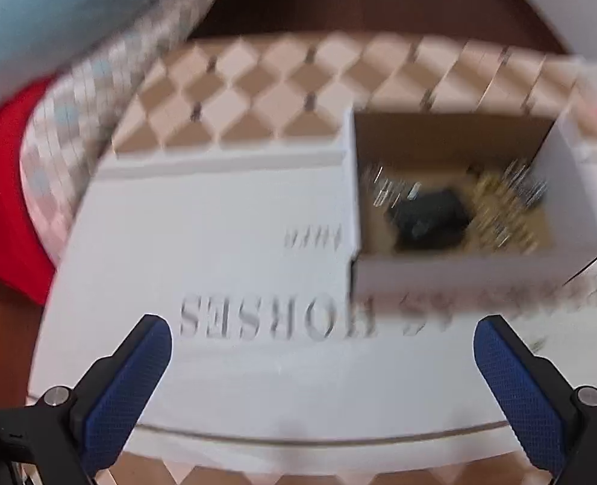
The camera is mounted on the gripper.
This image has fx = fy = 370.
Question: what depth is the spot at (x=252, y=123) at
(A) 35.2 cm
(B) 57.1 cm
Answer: (A) 35.2 cm

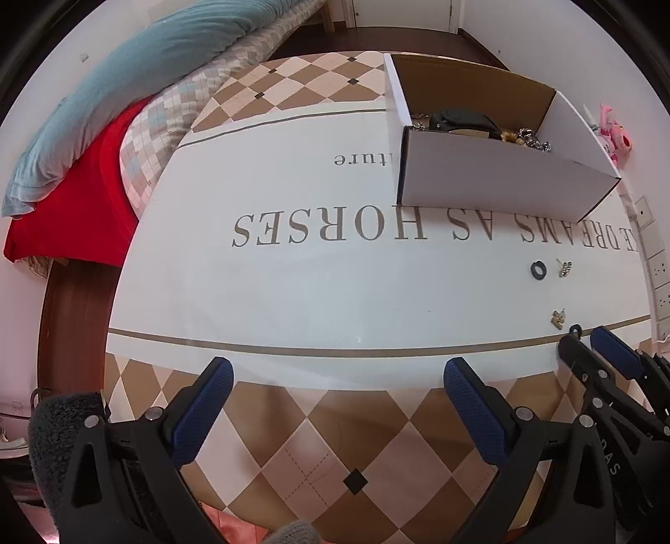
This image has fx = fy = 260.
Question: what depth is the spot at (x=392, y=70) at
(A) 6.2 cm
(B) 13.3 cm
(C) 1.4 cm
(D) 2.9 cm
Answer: (B) 13.3 cm

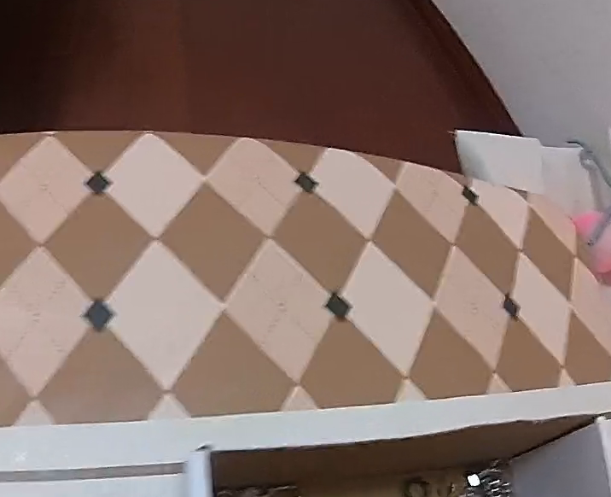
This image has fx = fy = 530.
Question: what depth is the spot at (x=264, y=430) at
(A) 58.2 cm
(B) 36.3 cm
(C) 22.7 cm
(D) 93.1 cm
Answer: (C) 22.7 cm

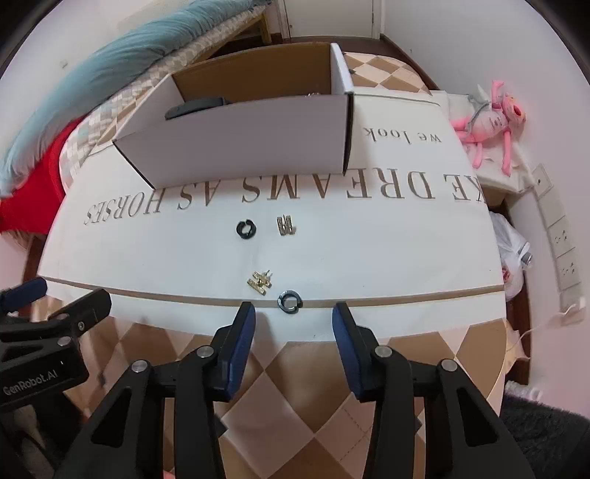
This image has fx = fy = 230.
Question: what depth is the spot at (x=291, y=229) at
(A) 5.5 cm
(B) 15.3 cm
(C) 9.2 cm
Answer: (B) 15.3 cm

